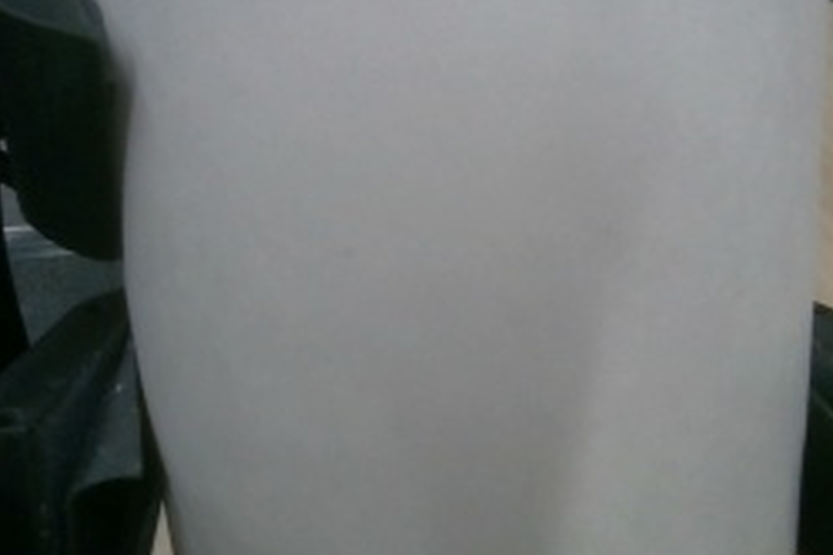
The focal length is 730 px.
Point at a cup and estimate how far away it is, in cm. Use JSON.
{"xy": [470, 289], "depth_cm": 5.4}
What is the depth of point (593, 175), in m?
0.053
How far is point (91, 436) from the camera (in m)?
0.072
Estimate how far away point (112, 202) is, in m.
0.067
